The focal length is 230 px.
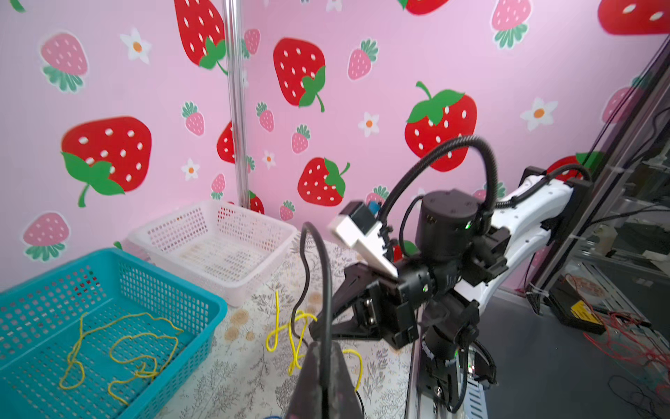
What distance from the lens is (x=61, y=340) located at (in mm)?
440

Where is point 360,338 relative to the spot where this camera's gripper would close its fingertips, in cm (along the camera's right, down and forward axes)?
(4.0, 7.4, 17.1)

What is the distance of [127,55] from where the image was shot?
1.731ft

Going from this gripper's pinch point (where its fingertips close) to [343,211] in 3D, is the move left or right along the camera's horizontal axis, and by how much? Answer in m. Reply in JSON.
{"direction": "right", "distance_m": 0.021}

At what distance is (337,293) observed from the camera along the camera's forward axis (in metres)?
0.278

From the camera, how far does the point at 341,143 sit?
2.395 ft

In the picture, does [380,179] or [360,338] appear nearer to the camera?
[360,338]

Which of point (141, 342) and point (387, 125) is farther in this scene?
point (387, 125)

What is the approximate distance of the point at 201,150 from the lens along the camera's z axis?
76.0cm

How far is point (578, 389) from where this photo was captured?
461 millimetres

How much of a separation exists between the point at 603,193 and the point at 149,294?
0.997 m

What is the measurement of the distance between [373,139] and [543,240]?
0.446m

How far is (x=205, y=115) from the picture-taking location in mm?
741

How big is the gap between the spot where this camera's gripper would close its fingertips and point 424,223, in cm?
22.0

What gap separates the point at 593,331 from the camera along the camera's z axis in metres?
0.573

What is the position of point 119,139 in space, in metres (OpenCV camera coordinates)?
(-0.487, -0.179, 0.555)

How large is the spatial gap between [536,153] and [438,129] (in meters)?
0.224

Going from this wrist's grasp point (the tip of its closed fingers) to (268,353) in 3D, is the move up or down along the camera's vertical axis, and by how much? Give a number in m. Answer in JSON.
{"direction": "down", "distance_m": 0.196}

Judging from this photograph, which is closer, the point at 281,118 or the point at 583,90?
the point at 583,90

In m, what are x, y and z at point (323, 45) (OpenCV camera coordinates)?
(-0.005, -0.448, 0.642)

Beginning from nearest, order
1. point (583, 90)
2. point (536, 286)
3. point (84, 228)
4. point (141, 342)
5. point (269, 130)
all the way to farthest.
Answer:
1. point (141, 342)
2. point (583, 90)
3. point (84, 228)
4. point (536, 286)
5. point (269, 130)

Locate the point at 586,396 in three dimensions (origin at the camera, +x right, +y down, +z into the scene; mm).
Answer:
(507, 317, 452)

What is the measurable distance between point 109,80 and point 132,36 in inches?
4.30

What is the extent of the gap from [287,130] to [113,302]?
62.7 centimetres

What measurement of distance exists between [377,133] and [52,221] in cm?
77.5

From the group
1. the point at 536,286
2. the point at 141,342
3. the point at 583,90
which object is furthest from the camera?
the point at 536,286

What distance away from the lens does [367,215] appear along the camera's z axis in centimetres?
26.2
